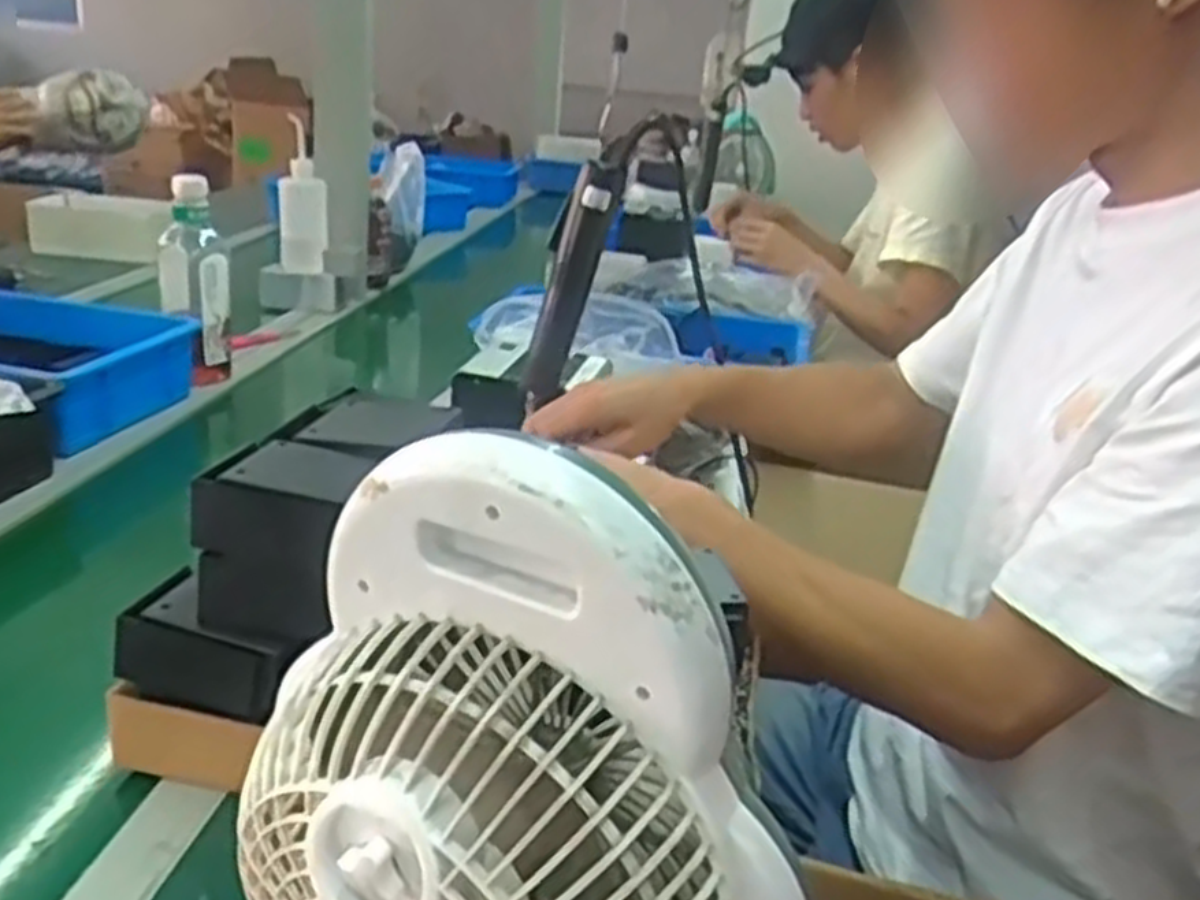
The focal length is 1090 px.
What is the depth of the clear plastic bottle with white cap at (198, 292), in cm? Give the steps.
Endpoints: (191, 173), (198, 385)
Physical size ≈ 26.2 cm
Size in the image = √((198 - 191)² + (385 - 173)²) = 212 px
Depth = focal length × physical size / size in the image = 1090 × 26.2 / 212 = 134.7 cm
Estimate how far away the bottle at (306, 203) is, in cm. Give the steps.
Endpoints: (299, 117), (303, 275)
Physical size ≈ 25.0 cm
Size in the image = √((303 - 299)² + (275 - 117)²) = 158 px
Depth = focal length × physical size / size in the image = 1090 × 25.0 / 158 = 172.5 cm
